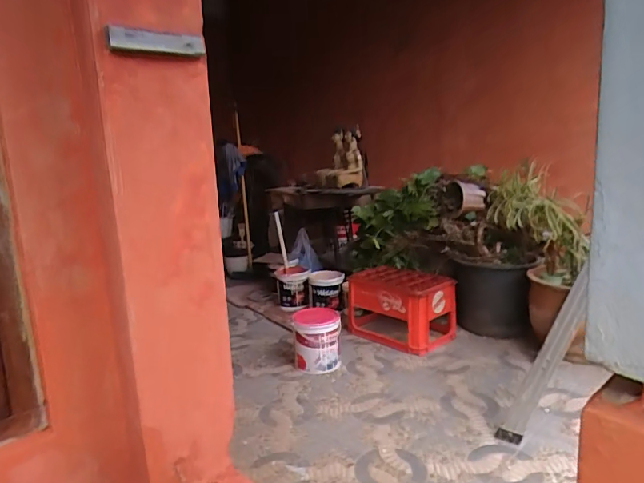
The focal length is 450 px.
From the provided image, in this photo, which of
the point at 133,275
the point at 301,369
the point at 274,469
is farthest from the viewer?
the point at 301,369

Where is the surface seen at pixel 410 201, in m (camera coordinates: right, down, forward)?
(0.393, -0.176, 2.004)

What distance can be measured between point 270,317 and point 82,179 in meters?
1.580

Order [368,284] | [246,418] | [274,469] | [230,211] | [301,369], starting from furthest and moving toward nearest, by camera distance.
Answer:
[230,211] > [368,284] > [301,369] > [246,418] > [274,469]

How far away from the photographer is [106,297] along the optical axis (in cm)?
68.6

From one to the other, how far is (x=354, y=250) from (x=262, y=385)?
0.865 m

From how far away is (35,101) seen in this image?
0.673 m

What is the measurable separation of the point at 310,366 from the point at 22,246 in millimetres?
1098

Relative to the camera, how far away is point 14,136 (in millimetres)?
698

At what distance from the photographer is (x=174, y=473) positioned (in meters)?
0.741

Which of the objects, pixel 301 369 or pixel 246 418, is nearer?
pixel 246 418

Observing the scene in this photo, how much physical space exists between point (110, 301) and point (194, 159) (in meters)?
0.255

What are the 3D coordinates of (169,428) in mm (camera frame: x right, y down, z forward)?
(-244, 298, 719)

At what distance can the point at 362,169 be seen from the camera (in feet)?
8.077

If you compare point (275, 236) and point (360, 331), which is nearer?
point (360, 331)

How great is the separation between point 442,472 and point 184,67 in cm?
104.3

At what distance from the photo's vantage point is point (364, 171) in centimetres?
247.2

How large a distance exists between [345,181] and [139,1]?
1.840 metres

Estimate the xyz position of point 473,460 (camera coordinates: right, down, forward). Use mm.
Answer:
(379, 548, 1126)

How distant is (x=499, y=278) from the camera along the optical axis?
5.848 ft

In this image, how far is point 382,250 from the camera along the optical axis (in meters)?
2.064

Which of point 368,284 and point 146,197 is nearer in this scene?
point 146,197

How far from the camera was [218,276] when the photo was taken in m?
0.754
